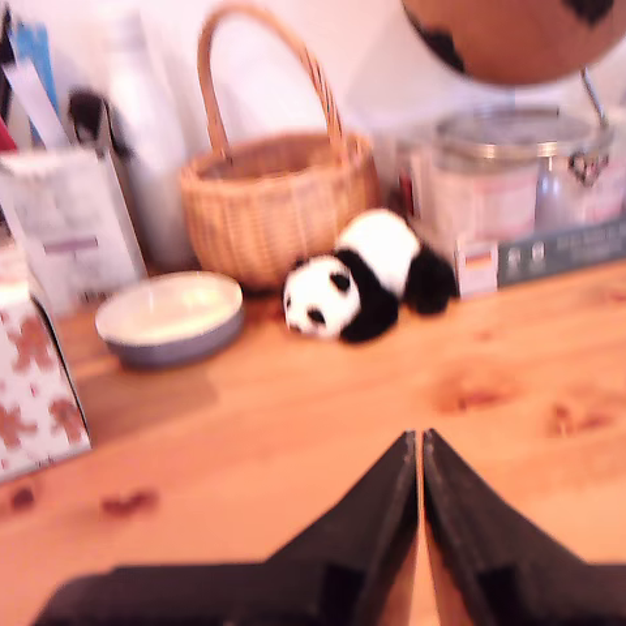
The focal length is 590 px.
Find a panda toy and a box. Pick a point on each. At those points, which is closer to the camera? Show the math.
Panda toy: pixel (344, 294), depth ≈ 51.7 cm
Box: pixel (29, 411), depth ≈ 39.0 cm
Depths: 39.0 < 51.7
Answer: box
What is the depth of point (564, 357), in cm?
48.0
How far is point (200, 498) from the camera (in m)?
0.372
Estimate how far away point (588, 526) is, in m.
0.335
